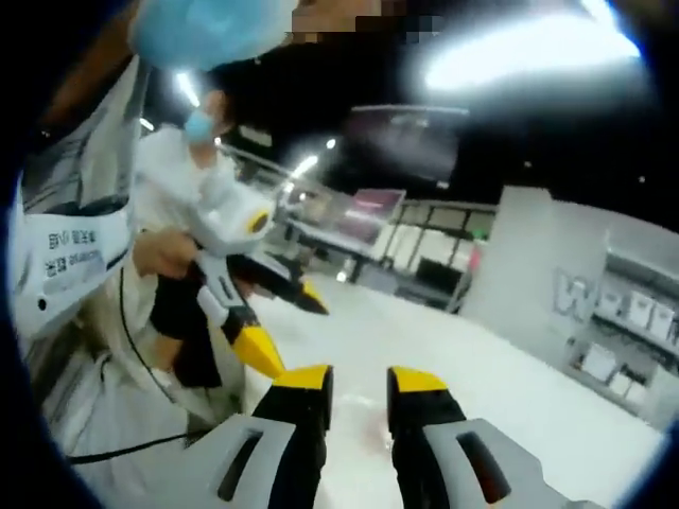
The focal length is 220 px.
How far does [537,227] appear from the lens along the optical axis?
2138 millimetres

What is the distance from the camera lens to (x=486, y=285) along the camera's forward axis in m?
2.524

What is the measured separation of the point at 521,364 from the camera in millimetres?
568

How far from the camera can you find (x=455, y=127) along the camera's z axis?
2.115 ft

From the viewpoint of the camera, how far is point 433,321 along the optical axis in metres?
0.752

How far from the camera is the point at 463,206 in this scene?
149.68 inches

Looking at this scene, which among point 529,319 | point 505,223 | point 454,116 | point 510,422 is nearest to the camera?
point 510,422

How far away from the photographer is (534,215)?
2195 millimetres

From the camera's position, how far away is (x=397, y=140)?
30.73 inches

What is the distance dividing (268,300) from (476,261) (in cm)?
298.1

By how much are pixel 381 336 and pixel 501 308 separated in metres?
2.624

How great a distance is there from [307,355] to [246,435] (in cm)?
20.6

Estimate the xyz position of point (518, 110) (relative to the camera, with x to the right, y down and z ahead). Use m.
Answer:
(1.751, -1.597, 1.474)

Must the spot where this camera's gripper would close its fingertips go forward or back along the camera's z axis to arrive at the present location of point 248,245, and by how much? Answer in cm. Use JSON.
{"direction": "forward", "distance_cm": 8.0}

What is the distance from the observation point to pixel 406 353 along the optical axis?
1.223 ft

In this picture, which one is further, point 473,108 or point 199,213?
point 473,108

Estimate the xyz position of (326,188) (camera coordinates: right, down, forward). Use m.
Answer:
(-0.630, -1.739, 5.123)

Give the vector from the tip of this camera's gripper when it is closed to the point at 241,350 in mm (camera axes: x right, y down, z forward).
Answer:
(-98, 14, 22)

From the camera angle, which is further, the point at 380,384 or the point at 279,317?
the point at 279,317

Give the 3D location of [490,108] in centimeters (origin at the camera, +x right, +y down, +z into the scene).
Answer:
(152.4, -169.1, 170.1)

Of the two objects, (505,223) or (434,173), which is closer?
(434,173)

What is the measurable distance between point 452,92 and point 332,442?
282.5cm

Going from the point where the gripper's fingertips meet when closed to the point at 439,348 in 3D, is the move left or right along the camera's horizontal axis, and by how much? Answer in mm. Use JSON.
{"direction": "right", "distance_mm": 191}

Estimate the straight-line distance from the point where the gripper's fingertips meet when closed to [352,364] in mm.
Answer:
160

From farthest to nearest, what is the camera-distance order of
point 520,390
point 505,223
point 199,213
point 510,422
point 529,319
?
point 505,223, point 529,319, point 520,390, point 510,422, point 199,213

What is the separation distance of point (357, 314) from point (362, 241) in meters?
0.381

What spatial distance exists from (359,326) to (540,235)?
291.9 cm
